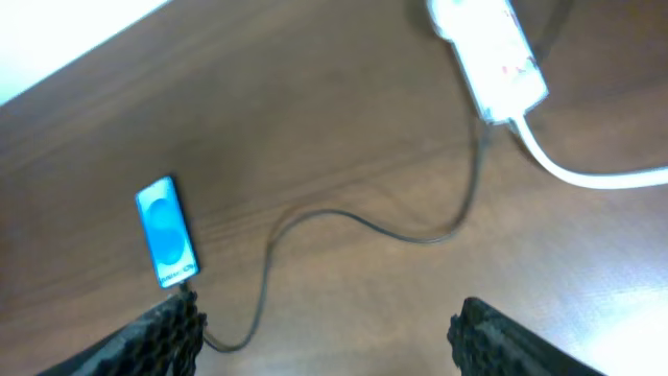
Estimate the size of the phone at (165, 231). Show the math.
True size ~ 15.8 cm
Edges: (152, 183), (180, 282)
Apparent size = sqrt((180 - 152)**2 + (282 - 183)**2) = 103 px
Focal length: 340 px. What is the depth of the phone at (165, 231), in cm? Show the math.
Depth = focal length * true size / apparent size = 340 * 15.8 / 103 = 52.2 cm
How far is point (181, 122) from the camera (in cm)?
53.5
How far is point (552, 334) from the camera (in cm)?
34.4
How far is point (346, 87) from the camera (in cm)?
45.0
